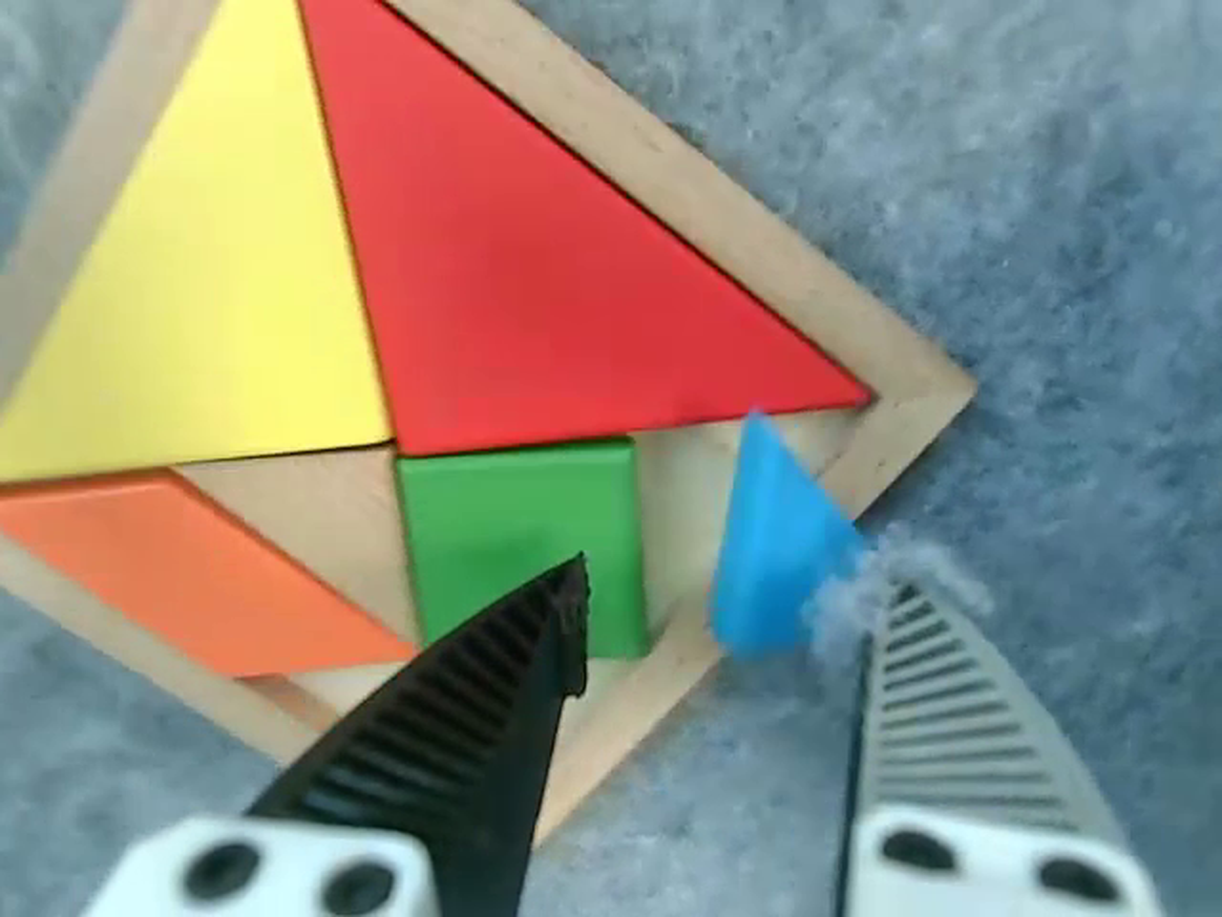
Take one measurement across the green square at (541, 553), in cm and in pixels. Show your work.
Physical size ≈ 3.7 cm
Opposite edges: (408, 563), (641, 547)
Apparent size = √((641 - 408)² + (563 - 547)²) = 234 px
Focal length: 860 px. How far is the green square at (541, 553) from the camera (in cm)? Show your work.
Distance from the camera = focal length × physical size / apparent size = 860 × 3.7 / 234 = 13.6 cm
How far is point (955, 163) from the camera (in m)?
0.119
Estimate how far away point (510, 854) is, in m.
0.098
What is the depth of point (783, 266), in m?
0.117
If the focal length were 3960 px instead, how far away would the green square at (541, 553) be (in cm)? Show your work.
Distance from the camera = focal length × physical size / apparent size = 3960 × 3.7 / 234 = 62.6 cm
